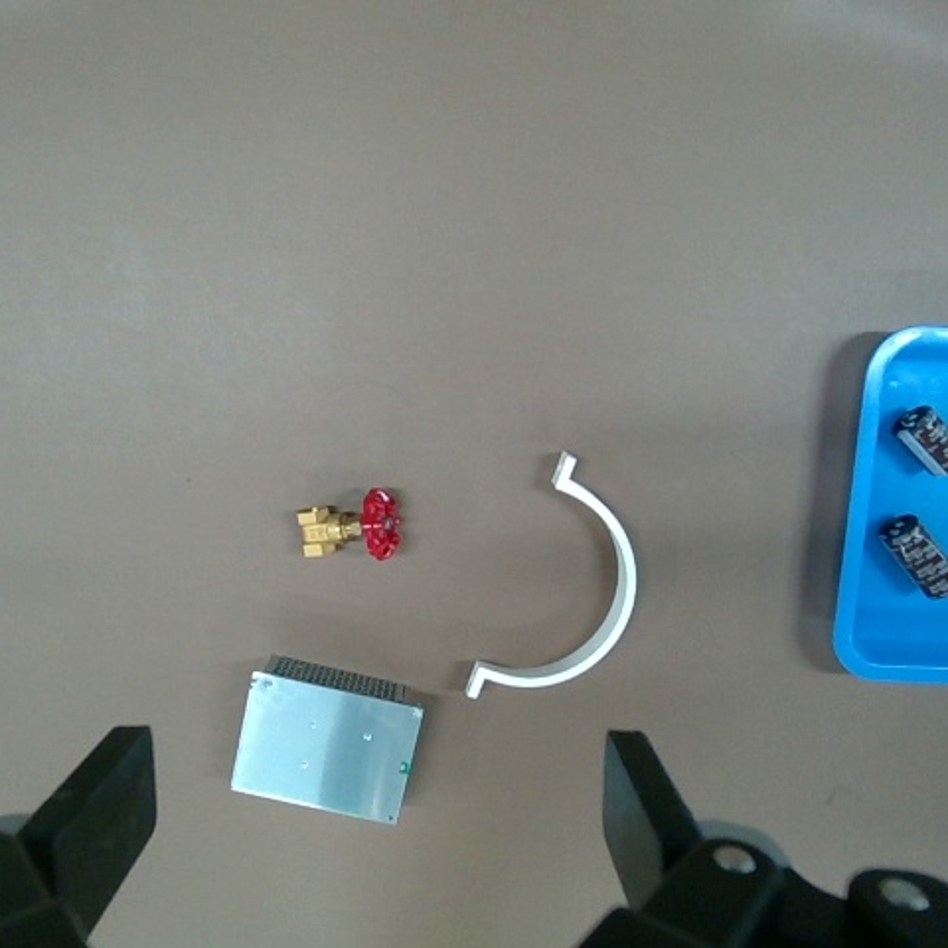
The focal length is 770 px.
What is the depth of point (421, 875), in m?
0.622
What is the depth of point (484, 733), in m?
0.606
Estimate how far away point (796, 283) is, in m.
0.559
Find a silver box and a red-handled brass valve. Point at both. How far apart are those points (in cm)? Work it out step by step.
Silver box: at (330, 735), depth ≈ 56.8 cm
Red-handled brass valve: at (326, 528), depth ≈ 56.0 cm
Offset in the image plane ≈ 15.5 cm
Depth offset = 56.8 − 56.0 = 0.8 cm
Distance = √(offset in the image plane² + depth offset²) = √(15.5² + 0.8²) = 15.5 cm
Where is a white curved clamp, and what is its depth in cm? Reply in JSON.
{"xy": [593, 650], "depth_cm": 57.4}
